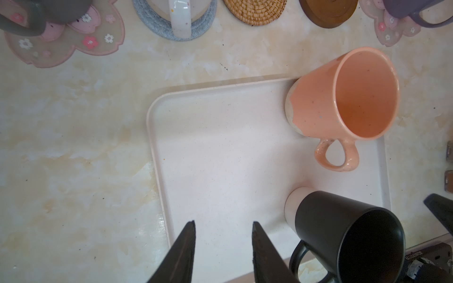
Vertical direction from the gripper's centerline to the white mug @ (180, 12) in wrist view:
up
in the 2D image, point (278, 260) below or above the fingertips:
below
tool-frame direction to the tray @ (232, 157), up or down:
down
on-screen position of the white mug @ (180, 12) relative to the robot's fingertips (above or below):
above
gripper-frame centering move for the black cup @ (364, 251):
17 cm right and 11 cm down
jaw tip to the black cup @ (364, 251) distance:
21 cm
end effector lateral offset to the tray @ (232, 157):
1 cm right
